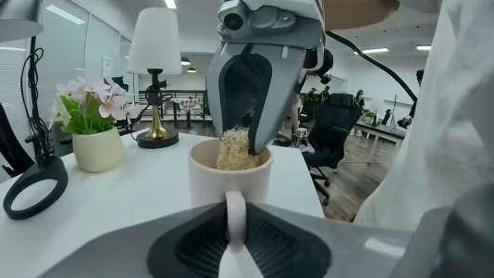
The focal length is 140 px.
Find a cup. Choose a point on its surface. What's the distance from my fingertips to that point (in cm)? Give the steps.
Where the fingertips would meet: pixel (242, 197), depth: about 11.0 cm
Cup: pixel (228, 178), depth: about 11.1 cm
Ahead = object depth - fingertip depth = 11.1 - 11.0 = 0.1 cm
Right of the fingertips: about -1.2 cm
Down from the fingertips: about -1.7 cm
Total distance = sqrt(ahead^2 + right^2 + down^2) = sqrt(0.1^2 + (-1.2)^2 + (-1.7)^2) = 2.1 cm
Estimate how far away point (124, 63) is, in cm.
252.4
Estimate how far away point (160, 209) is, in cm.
15.9
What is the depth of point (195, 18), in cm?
293.9
